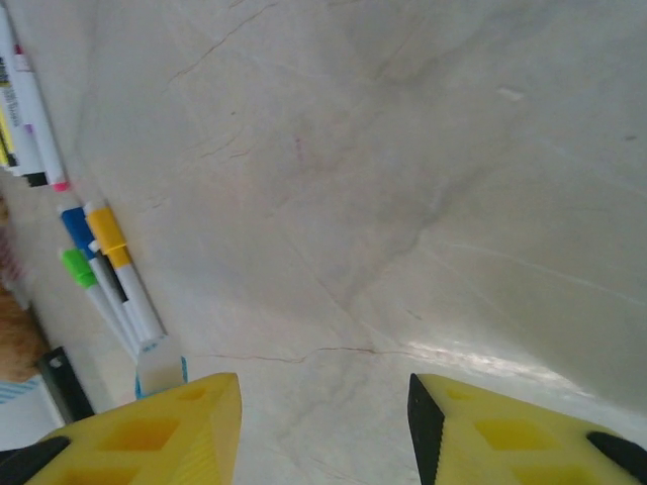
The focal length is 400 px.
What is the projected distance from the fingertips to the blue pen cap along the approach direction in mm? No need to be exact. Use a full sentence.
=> The along-axis distance from the fingertips to the blue pen cap works out to 161 millimeters.
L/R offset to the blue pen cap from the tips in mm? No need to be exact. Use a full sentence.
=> The lateral move that lines the hand up with the blue pen cap is 157 millimeters to the left.
